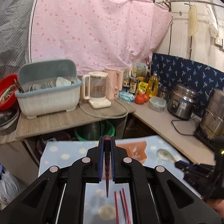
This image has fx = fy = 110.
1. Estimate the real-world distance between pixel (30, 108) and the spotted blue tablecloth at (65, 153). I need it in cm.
31.6 centimetres
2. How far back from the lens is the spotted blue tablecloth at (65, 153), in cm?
43.0 centimetres
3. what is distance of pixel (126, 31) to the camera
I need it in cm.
81.8 centimetres
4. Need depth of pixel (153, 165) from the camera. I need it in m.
0.425 metres
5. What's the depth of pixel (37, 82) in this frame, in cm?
60.4 centimetres
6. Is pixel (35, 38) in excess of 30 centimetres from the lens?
yes
